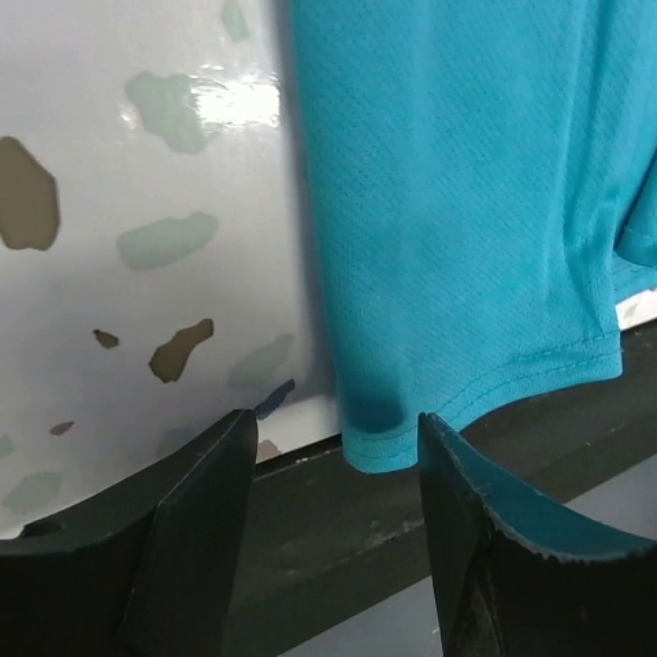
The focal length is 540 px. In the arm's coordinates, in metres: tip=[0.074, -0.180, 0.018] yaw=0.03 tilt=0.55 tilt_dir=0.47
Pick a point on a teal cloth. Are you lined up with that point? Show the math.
Teal cloth: at (497, 143)
Going straight down, the gripper lands at: (314, 392)
Gap right in the picture ≈ 0.051 m
Gap up in the picture ≈ 0.066 m
Picture right, in the arm's axes = (cos(yaw), sin(yaw)) = (cos(0.03), sin(0.03)) = (1.000, 0.030)
Picture up, in the arm's axes = (-sin(yaw), cos(yaw)) = (-0.030, 1.000)
Move = gap right × picture right + gap up × picture up = 0.051 × (1.000, 0.030) + 0.066 × (-0.030, 1.000) = (0.049, 0.068) m
Target = tip + move = (0.074, -0.180) + (0.049, 0.068) = (0.123, -0.112) m
Length of the move = √(0.049² + 0.068²) = 0.084 m
Lined up (within 0.02 m)? 0.084 ≥ 0.02, so no
